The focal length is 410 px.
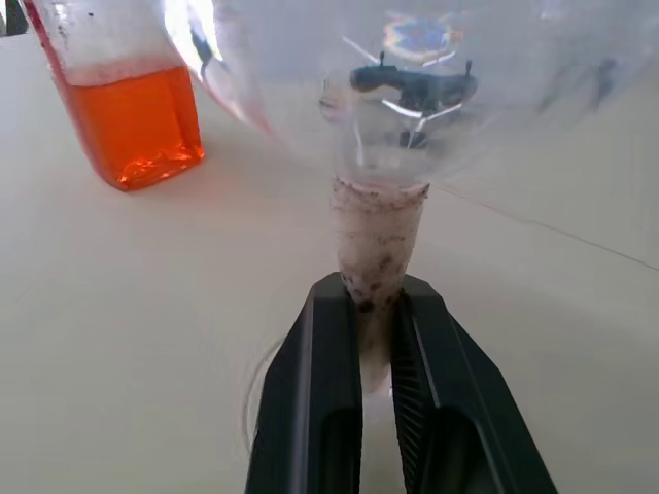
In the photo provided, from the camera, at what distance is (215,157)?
21.6 cm

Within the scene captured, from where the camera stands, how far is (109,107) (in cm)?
18.3

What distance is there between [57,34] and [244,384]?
15.7 centimetres

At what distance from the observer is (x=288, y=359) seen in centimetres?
6.6

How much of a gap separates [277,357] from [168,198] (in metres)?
0.15

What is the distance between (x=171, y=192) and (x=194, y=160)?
0.096 feet

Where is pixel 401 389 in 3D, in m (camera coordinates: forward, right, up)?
(0.074, 0.014, -0.025)

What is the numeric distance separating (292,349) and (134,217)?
0.14m

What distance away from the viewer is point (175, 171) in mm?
208

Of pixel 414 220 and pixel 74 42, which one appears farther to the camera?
pixel 74 42

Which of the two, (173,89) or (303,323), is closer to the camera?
(303,323)

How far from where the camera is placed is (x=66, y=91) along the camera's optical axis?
0.18 meters

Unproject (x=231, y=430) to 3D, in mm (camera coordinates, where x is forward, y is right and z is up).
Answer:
(107, -24, -47)

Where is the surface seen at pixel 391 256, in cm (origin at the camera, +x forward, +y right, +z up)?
(7.3, 1.2, -0.1)

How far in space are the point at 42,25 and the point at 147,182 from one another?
7.3 cm

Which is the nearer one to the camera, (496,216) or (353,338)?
(353,338)

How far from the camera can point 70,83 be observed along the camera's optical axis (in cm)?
17.3

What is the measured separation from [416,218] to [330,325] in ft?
0.08

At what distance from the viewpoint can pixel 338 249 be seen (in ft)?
0.24

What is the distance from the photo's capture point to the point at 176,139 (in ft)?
0.69

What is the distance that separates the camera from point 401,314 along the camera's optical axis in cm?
7.7
